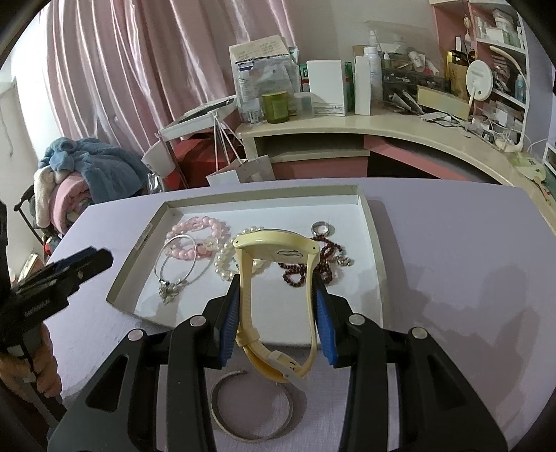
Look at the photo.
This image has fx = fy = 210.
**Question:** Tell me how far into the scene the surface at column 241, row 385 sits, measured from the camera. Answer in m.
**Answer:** That's 0.138m.

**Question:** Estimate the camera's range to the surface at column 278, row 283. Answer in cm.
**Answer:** The camera is 20.6cm from the surface at column 278, row 283.

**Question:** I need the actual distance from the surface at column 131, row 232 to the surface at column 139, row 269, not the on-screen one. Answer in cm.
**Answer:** Straight line: 12.0cm.

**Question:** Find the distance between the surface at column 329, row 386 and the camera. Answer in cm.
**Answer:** The depth is 12.8cm.

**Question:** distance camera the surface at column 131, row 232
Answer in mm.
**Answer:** 323mm.

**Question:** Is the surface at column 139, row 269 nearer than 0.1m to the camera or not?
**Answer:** No

